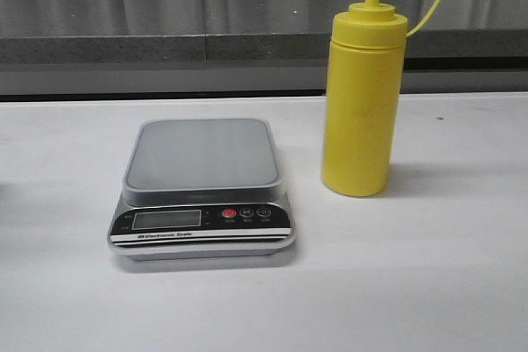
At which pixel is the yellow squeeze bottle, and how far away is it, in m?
(368, 42), 0.368 m
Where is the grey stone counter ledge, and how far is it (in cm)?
(479, 21), 121.8 cm
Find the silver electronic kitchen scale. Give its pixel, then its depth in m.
(203, 201), 0.378 m
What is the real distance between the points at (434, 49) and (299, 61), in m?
0.190
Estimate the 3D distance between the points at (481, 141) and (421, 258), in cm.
24.0
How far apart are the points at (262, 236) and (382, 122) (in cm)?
14.9
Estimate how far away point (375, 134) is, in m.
0.397
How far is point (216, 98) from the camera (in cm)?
66.2
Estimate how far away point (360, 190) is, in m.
0.420
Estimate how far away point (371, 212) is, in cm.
40.0
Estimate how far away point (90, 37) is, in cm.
62.5
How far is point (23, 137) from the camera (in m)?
0.552
